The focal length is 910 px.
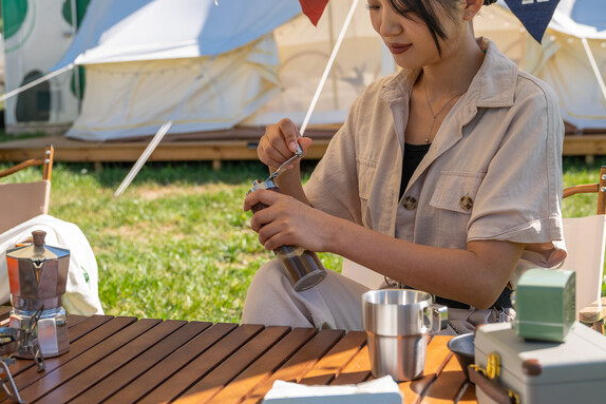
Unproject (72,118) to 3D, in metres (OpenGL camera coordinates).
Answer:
(-2.70, 0.98, -10.47)

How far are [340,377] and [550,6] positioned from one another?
3.09m

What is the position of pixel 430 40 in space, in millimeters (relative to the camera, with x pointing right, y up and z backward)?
(278, 355, -1996)

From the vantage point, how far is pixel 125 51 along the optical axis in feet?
25.4

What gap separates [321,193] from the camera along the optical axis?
7.50ft

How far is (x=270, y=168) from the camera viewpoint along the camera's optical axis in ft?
7.10

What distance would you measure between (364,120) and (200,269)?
8.28ft

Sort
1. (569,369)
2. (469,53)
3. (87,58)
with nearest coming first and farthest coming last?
(569,369), (469,53), (87,58)

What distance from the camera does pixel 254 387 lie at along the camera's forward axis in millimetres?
1502

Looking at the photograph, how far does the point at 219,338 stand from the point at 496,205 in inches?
23.8

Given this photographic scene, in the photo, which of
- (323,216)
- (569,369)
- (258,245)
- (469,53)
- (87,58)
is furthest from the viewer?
(87,58)

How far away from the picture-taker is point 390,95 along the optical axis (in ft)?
7.24

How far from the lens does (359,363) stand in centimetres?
160

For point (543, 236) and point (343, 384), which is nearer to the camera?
point (343, 384)

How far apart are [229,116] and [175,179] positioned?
990 millimetres

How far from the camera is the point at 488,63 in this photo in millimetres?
2023

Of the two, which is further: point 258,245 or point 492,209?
point 258,245

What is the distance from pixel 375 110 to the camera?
2244mm

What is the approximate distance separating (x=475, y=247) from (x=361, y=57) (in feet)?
21.6

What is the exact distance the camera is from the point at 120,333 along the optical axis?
1.85 m

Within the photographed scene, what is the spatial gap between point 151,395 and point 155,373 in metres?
0.11

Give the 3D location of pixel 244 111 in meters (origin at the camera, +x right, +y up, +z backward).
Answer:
(-0.52, 0.80, -7.99)
